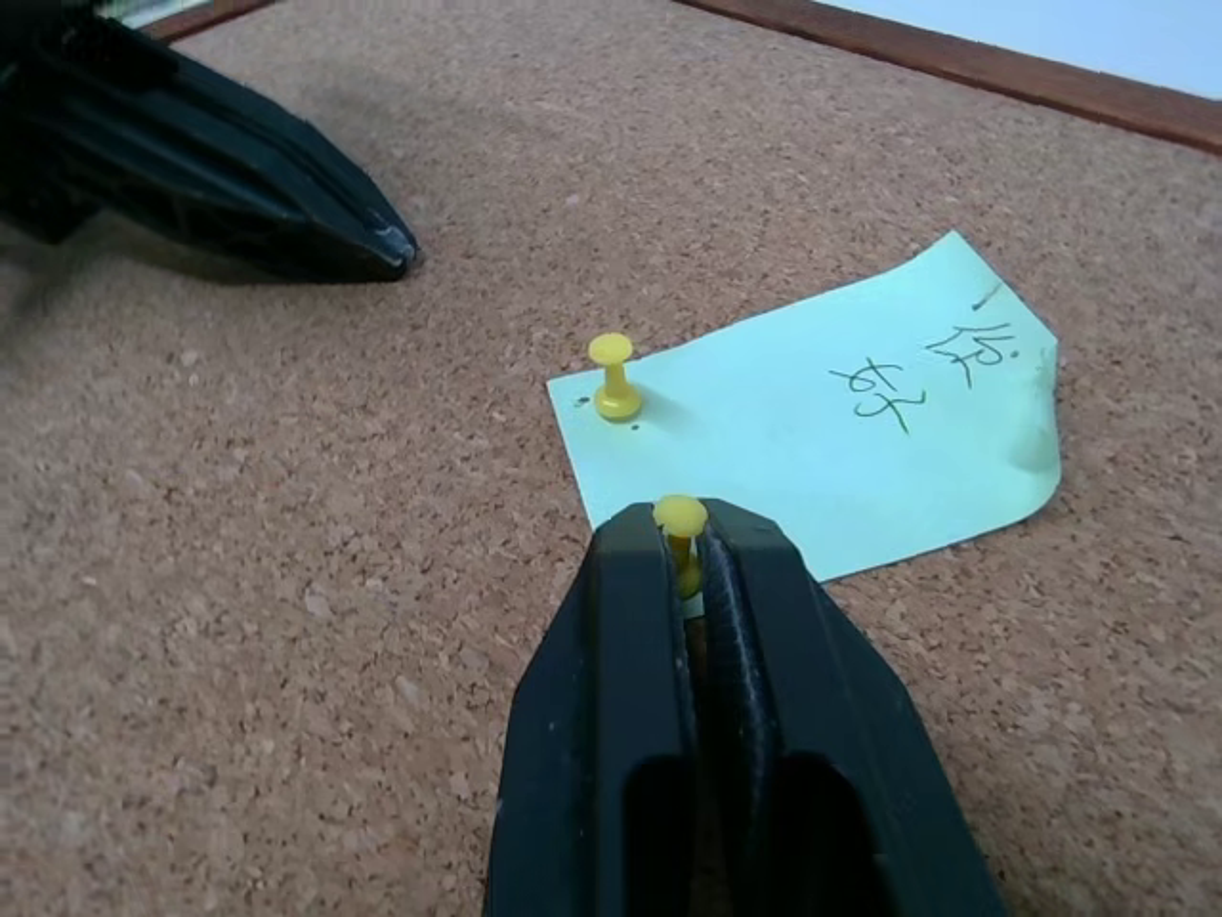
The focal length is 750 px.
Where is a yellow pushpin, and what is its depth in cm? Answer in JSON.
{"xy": [617, 400], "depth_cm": 12.0}
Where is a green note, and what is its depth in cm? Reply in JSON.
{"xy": [875, 415], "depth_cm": 11.7}
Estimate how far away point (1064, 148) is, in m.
0.160
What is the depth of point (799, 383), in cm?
12.3
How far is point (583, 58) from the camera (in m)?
0.210
